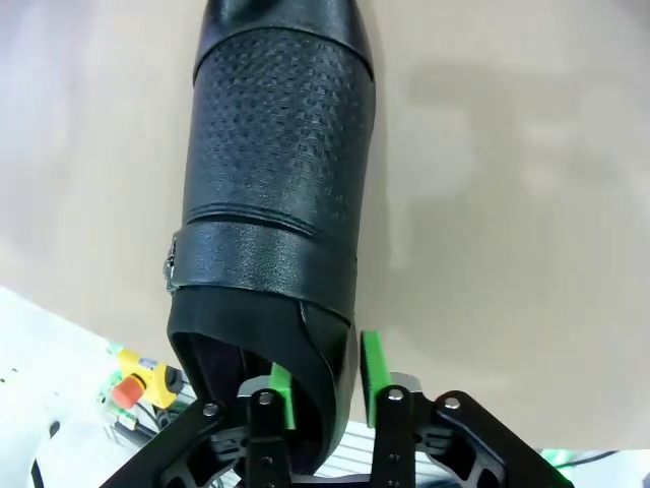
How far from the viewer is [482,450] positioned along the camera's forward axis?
76mm

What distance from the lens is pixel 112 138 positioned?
0.699 feet

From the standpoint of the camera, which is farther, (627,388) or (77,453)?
(77,453)

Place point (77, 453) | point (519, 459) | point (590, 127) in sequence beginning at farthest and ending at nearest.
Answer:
point (77, 453), point (590, 127), point (519, 459)

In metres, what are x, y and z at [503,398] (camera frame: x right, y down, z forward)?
(0.114, 0.094, 0.205)

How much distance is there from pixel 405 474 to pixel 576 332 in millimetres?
163

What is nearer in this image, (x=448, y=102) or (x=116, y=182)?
(x=448, y=102)

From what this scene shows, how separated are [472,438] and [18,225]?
41.8 cm

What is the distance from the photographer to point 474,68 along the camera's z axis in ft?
0.47

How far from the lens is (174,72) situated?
18.3 cm

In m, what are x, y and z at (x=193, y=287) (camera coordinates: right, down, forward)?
(-0.042, 0.011, 0.113)

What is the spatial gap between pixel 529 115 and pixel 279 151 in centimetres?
11.7

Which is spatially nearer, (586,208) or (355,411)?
(586,208)

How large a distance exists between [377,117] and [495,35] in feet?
0.23

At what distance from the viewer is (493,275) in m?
0.18

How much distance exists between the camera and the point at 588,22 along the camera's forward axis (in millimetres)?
116

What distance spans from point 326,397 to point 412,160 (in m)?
0.11

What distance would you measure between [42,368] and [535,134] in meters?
0.62

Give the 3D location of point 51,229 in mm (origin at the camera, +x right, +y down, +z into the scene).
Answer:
(-247, -20, 269)

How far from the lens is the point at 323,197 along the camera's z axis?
11.7 centimetres

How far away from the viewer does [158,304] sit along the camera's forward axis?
0.841 feet

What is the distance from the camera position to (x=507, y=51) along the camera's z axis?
0.14 m

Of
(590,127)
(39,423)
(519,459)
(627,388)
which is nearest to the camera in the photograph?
(519,459)
